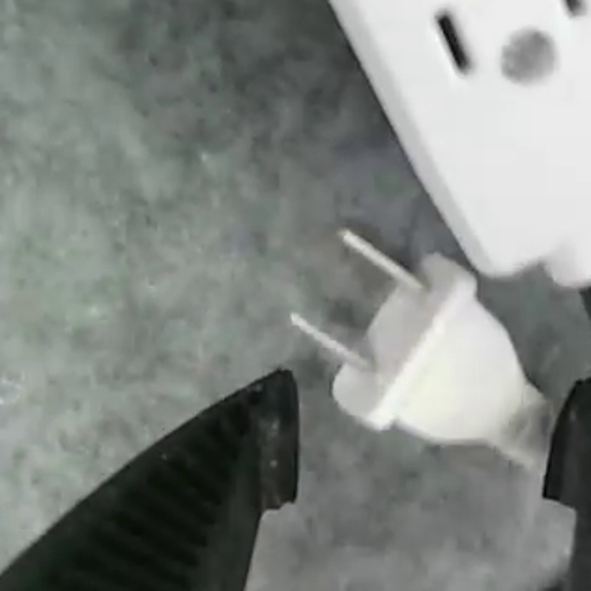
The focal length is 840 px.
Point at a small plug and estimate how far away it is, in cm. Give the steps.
Pixel: (429, 360)
Edges: (404, 429), (459, 265)
Span in pixels = √((459 − 404)² + (429 − 265)²) = 173 px
Real span ≈ 2.3 cm
Depth = focal length × real span ÷ span in pixels = 840 × 2.3 ÷ 173 = 11.2 cm
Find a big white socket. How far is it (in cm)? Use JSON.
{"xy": [494, 25], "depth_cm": 8.2}
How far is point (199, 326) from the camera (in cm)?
12.0
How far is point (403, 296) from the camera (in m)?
0.114
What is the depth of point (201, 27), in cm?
10.3
